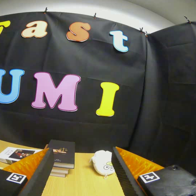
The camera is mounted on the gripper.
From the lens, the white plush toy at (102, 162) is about 542 millimetres away.
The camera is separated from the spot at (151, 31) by 1136 millimetres.
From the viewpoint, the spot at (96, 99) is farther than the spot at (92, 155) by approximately 223 millimetres.
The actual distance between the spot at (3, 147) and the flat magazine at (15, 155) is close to 228 millimetres.
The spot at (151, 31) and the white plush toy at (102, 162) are 1608 millimetres apart.
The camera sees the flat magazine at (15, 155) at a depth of 464 millimetres.
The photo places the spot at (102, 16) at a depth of 973 millimetres.
